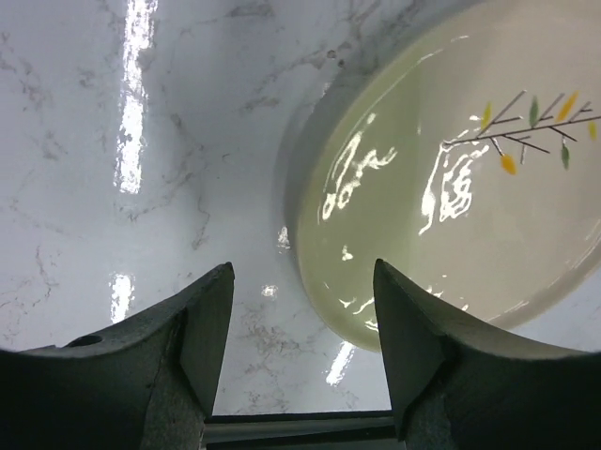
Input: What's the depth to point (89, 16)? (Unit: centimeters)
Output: Close to 12.4 cm.
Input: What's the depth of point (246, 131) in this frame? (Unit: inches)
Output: 6.2 in, roughly.
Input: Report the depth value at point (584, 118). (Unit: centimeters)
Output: 19.2 cm from the camera.
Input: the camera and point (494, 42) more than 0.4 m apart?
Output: No
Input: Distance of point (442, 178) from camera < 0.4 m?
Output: Yes
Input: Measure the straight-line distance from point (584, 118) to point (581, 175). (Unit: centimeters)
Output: About 3.7 cm.
